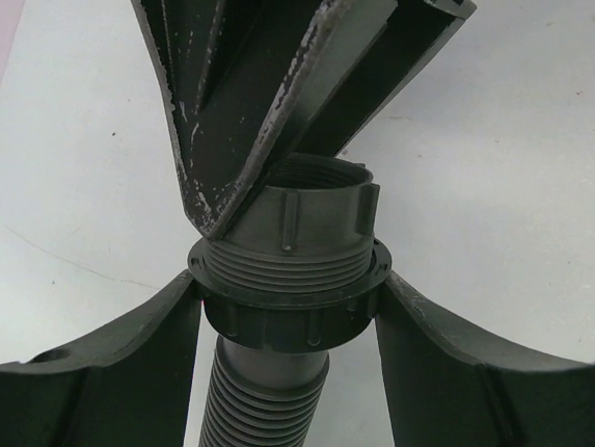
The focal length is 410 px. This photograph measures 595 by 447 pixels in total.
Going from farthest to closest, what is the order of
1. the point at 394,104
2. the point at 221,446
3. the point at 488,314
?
the point at 394,104
the point at 488,314
the point at 221,446

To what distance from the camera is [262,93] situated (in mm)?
82

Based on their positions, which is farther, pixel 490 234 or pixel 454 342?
pixel 490 234

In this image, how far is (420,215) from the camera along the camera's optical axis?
0.222 metres

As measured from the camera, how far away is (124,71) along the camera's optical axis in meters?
0.356

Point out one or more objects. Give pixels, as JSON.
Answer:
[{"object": "dark ribbed plastic ring nut", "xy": [313, 204]}]

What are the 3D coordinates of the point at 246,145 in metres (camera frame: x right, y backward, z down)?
(-0.011, -0.089, -0.017)

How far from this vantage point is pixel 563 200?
195mm

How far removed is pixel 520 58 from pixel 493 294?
125 millimetres

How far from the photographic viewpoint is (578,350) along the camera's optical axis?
18.4 cm

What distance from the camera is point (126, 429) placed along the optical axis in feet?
0.254

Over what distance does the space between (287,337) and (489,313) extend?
0.432ft

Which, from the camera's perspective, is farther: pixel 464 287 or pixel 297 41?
pixel 464 287

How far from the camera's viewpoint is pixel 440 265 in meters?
0.214

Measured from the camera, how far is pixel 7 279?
0.390m

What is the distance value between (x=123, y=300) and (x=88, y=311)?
0.041 meters

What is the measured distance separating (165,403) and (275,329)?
3.4cm

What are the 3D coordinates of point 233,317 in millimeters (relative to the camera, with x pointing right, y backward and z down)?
(-19, -117, 27)
